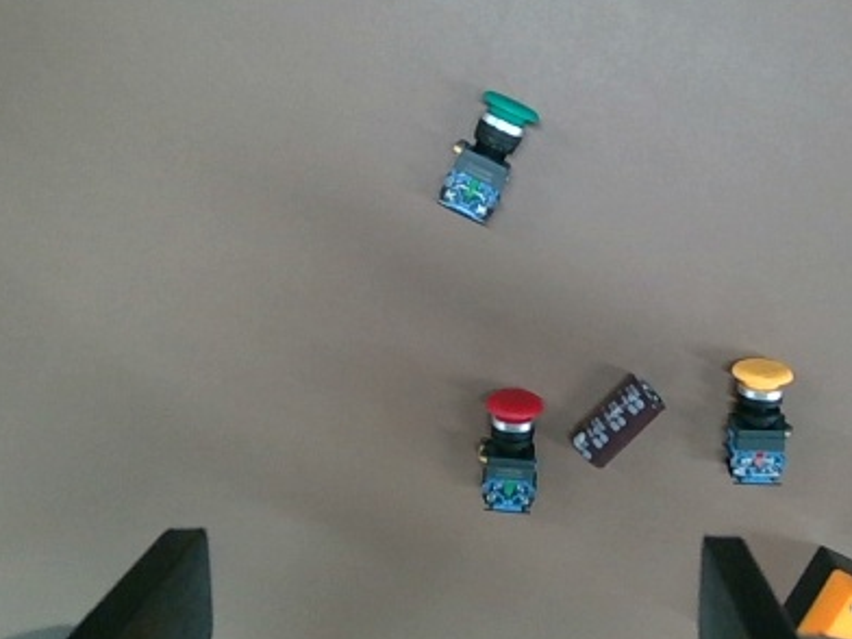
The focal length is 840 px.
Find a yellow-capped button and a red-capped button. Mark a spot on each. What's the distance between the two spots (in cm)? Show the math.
Yellow-capped button: at (757, 372), depth ≈ 54.6 cm
Red-capped button: at (509, 405), depth ≈ 55.7 cm
Difference in the image plane ≈ 16.3 cm
Depth difference = 55.7 − 54.6 = 1.1 cm
Distance = √(difference in the image plane² + depth difference²) = √(16.3² + 1.1²) = 16.3 cm
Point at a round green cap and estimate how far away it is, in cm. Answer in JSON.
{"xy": [505, 107], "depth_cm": 52.4}
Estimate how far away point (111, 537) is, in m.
0.609
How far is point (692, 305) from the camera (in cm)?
56.6
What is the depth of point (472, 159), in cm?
52.7
